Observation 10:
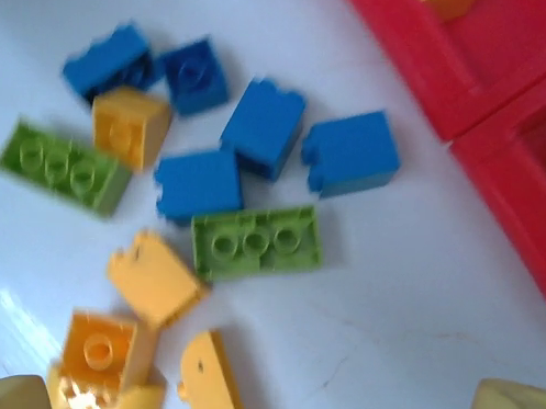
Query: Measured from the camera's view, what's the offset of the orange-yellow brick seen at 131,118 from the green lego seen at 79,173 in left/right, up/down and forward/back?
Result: Right 30 millimeters, up 27 millimeters, back 7 millimeters
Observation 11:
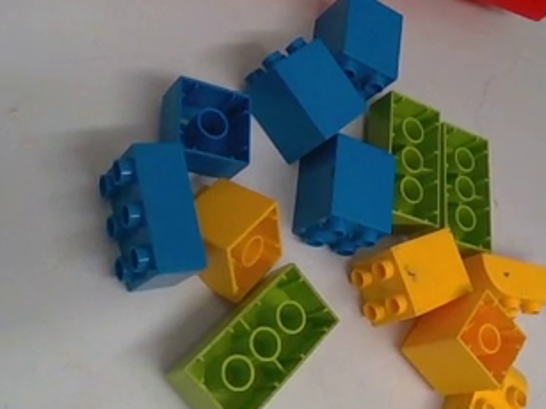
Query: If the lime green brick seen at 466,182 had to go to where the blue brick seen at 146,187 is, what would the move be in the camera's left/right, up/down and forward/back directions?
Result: Left 132 millimeters, down 12 millimeters, back 111 millimeters
